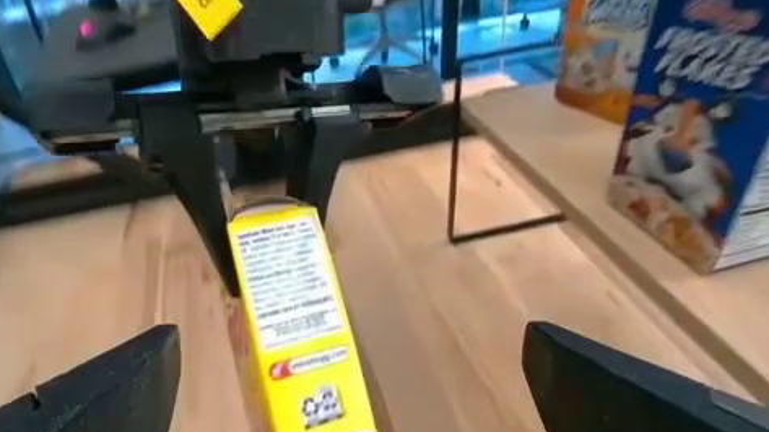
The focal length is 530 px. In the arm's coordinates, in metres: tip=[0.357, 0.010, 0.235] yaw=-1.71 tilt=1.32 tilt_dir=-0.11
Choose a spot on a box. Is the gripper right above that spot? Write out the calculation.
Box: at (714, 181)
Spot straight below the gripper: below the image
Gap right in the image ≈ 0.160 m
Gap up in the image ≈ 0.124 m
Image right, in the arm's axes = (cos(yaw), sin(yaw)) = (cos(-1.71), sin(-1.71)) = (-0.139, -0.990)
Image up, in the arm's axes = (-sin(yaw), cos(yaw)) = (0.990, -0.139)
Move = gap right * image right + gap up * image up = 0.160 * (-0.139, -0.990) + 0.124 * (0.990, -0.139) = (0.101, -0.176) m
New position = tip + move = (0.357, 0.010) + (0.101, -0.176) = (0.458, -0.166) m
Distance to move = sqrt(0.101^2 + (-0.176)^2) = 0.203 m
Lined up (within 0.02 m)? 0.203 >= 0.02, so no
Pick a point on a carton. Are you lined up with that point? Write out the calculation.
Carton: at (314, 413)
Spot straight below the gripper: below the image
Gap right in the image ≈ -0.020 m
Gap up in the image ≈ 0.059 m
Image right, in the arm's axes = (cos(yaw), sin(yaw)) = (cos(-1.71), sin(-1.71)) = (-0.139, -0.990)
Image up, in the arm's axes = (-sin(yaw), cos(yaw)) = (0.990, -0.139)
Move = gap right * image right + gap up * image up = -0.020 * (-0.139, -0.990) + 0.059 * (0.990, -0.139) = (0.061, 0.012) m
New position = tip + move = (0.357, 0.010) + (0.061, 0.012) = (0.418, 0.022) m
Distance to move = sqrt(0.061^2 + 0.012^2) = 0.062 m
Lined up (within 0.02 m)? 0.062 >= 0.02, so no
